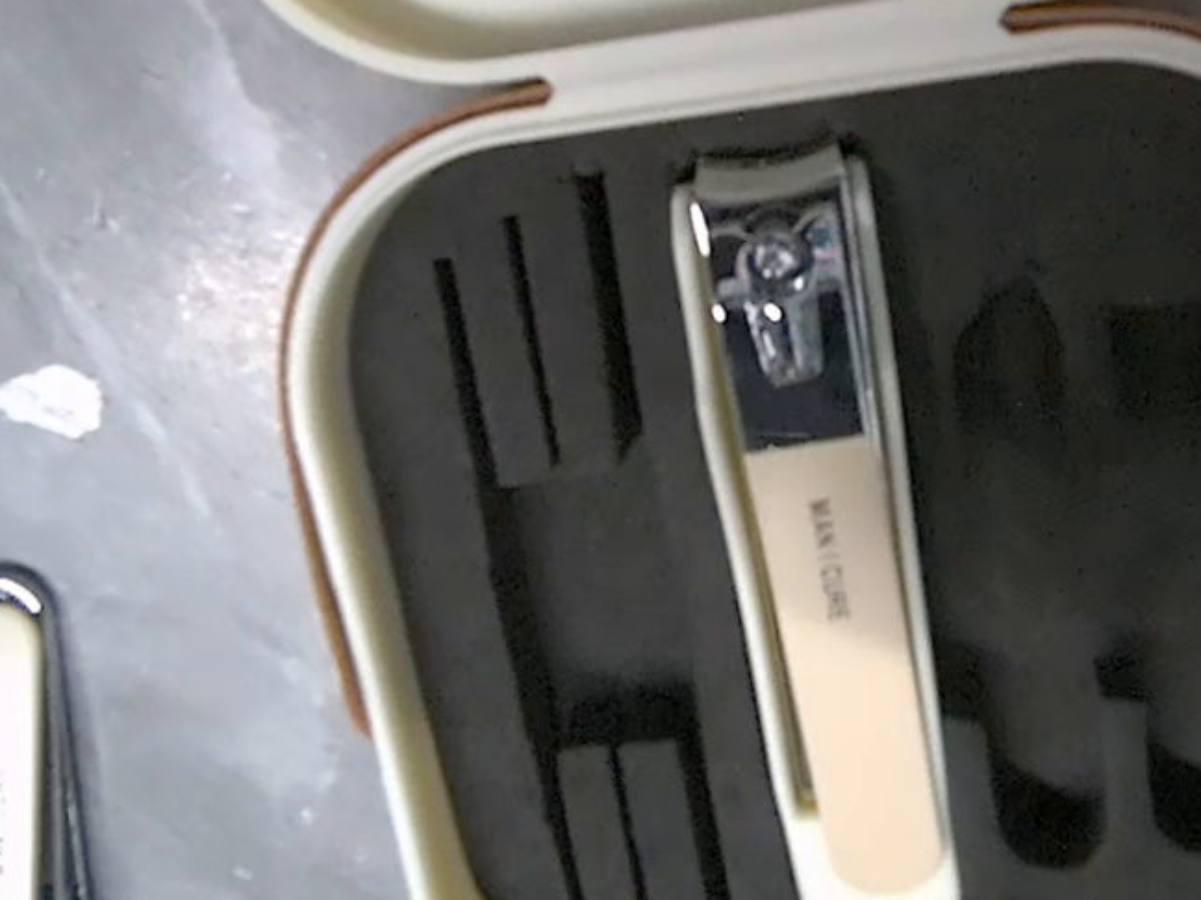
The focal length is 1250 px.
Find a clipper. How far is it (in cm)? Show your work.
Pixel: (794, 367)
Opposite edges: (733, 566), (915, 541)
Apparent size = sqrt((915 - 733)^2 + (566 - 541)^2) = 184 px
Real size: about 1.9 cm
Distance from the camera = focal length * real size / apparent size = 1250 * 1.9 / 184 = 12.9 cm
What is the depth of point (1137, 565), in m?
0.128
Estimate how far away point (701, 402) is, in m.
0.125
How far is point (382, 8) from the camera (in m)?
0.127
